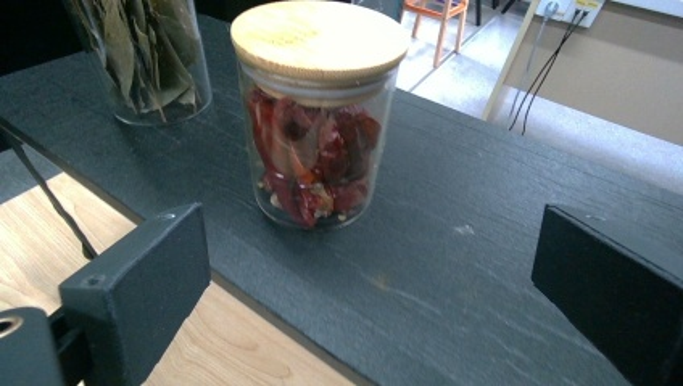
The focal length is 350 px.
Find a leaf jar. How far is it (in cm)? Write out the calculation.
Location: (149, 55)
Endpoints: (101, 64), (202, 45)
Apparent span = √((202 − 101)² + (64 − 45)²) = 103 px
Actual span ≈ 5.5 cm
Distance from the camera = focal length × actual span ÷ apparent span = 350 × 5.5 ÷ 103 = 18.7 cm
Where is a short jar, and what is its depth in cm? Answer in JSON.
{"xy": [318, 113], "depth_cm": 12.6}
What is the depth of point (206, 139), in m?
0.209
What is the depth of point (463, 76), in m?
2.079
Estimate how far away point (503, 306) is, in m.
0.149
